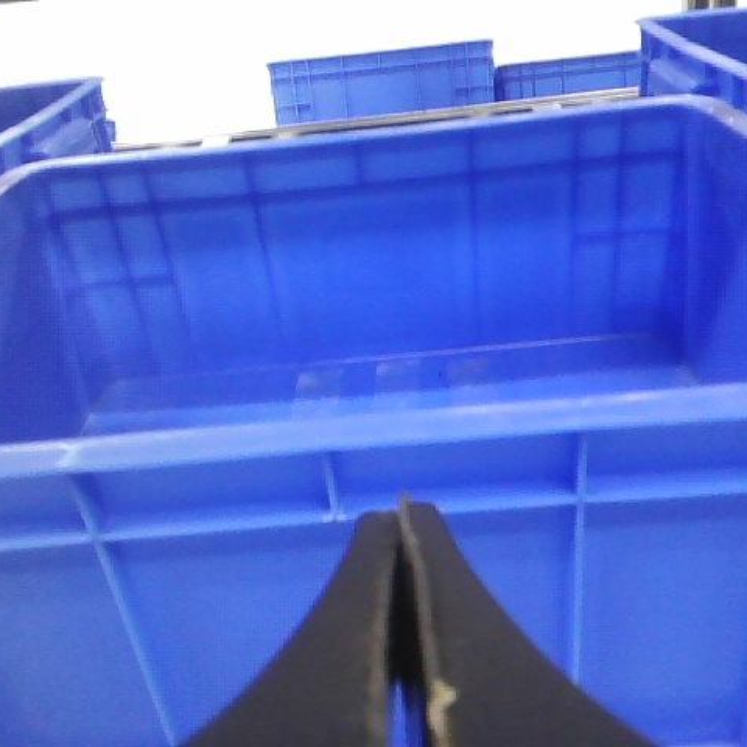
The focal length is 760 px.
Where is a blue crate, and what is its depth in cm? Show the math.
Location: (417, 78)
Endpoints: (272, 94), (494, 70)
Span in the image = sqrt((494 - 272)^2 + (94 - 70)^2) = 223 px
Actual span ≈ 39.3 cm
Distance from the camera = focal length * actual span / span in the image = 760 * 39.3 / 223 = 133.9 cm
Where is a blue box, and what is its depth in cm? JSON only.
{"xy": [601, 70], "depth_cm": 161.2}
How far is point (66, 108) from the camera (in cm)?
64.7
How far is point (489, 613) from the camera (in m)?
0.083
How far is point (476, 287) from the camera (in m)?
0.505
